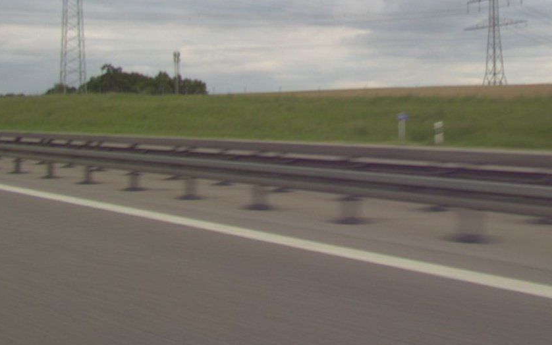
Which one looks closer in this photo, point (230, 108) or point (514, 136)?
point (514, 136)

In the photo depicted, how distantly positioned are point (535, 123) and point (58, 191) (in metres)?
21.4

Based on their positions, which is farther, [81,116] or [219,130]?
[81,116]

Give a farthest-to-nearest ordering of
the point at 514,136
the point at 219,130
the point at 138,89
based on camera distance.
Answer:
the point at 138,89, the point at 219,130, the point at 514,136

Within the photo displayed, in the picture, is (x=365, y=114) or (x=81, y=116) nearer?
(x=365, y=114)

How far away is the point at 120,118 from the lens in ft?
194

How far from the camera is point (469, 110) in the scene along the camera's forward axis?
33710 mm

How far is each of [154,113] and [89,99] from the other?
22.9 m

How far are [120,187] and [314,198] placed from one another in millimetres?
4324

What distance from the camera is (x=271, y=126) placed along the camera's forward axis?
40.4m

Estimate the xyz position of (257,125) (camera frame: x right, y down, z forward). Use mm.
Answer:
(-1087, -2921, 42016)

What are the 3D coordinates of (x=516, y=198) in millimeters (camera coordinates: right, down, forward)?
(2503, 281, 6623)

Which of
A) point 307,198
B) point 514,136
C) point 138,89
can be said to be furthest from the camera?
point 138,89

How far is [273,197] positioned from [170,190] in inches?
95.6

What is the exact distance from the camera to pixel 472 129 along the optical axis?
29236mm

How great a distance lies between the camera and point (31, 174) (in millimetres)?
18305

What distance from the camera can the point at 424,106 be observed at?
4020cm

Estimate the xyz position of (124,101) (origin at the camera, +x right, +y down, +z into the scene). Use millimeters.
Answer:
(-15308, -7260, 71151)

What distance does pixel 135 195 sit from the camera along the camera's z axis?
42.4ft

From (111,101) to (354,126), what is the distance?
4146 cm

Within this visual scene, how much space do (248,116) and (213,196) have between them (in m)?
31.7

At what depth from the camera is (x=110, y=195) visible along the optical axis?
12.6 metres

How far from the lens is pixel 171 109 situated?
5849 cm
